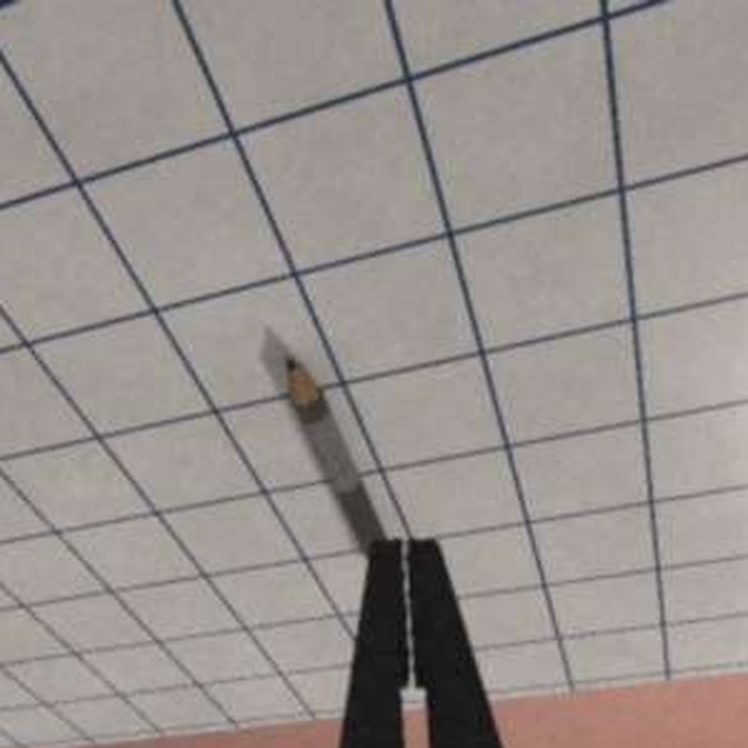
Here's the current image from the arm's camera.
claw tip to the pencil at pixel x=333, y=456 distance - 6.0 inches
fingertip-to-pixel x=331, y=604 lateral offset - 0.3 inches left
